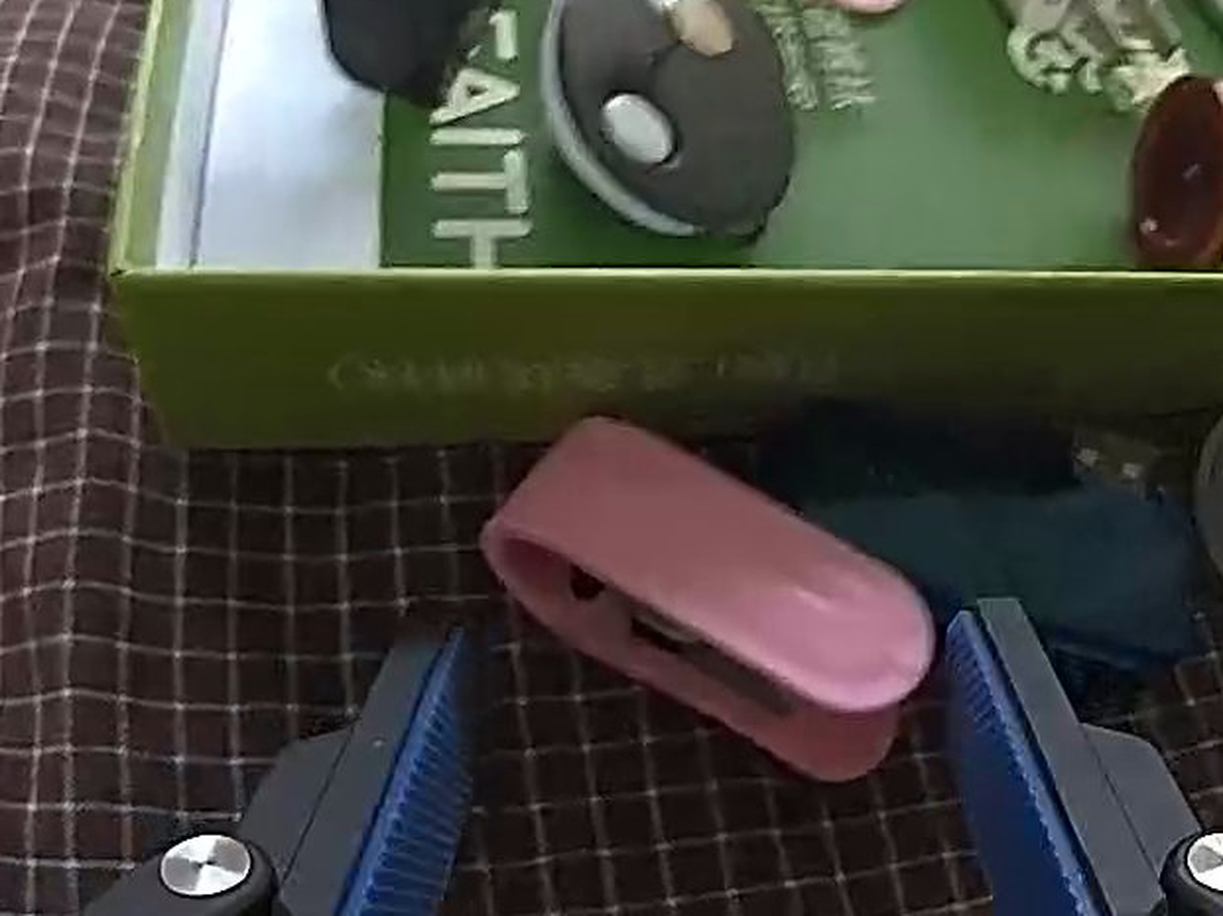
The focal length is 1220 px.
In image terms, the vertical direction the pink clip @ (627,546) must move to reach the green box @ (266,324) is up.
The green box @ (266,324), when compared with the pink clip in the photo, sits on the left.
